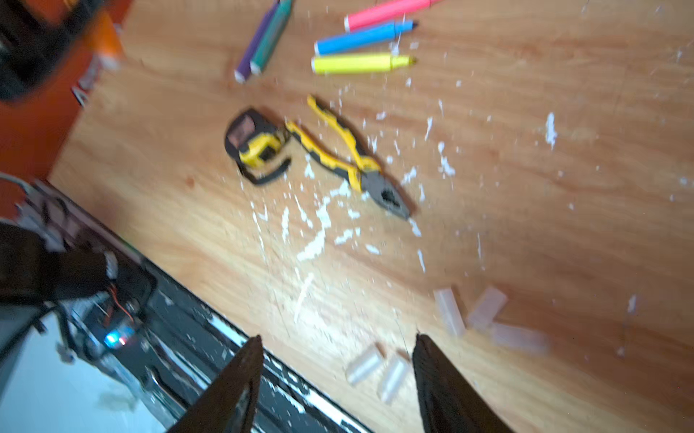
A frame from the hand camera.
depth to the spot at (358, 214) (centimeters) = 25.7
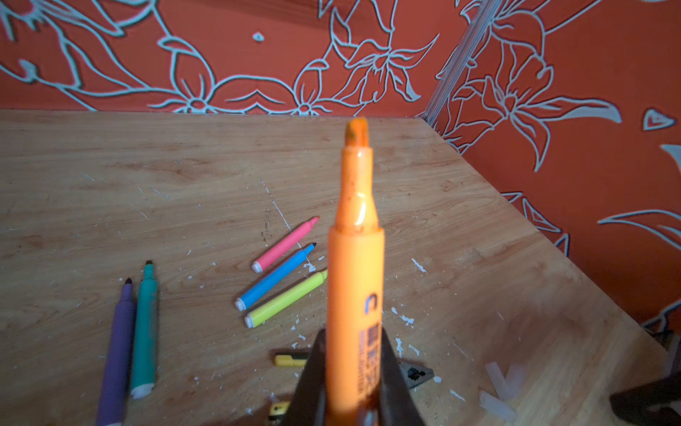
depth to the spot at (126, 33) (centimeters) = 37.6
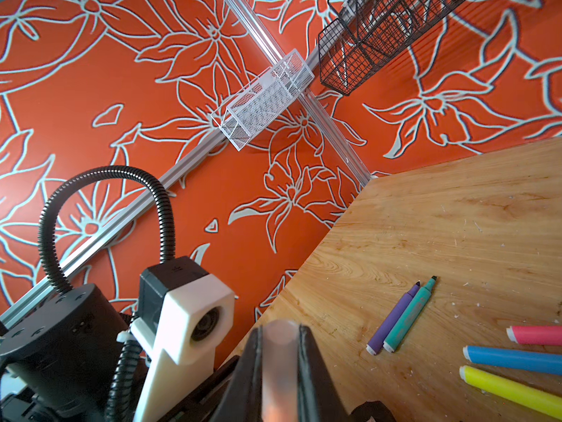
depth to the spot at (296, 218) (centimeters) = 76.2
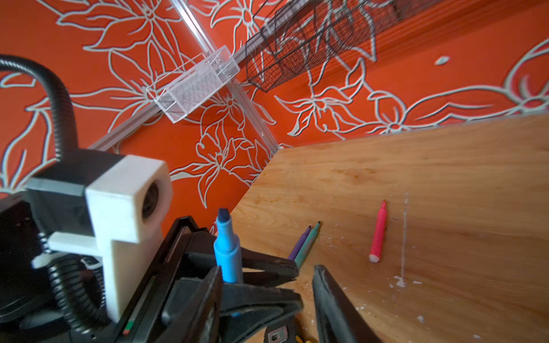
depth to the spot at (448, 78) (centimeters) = 41.5
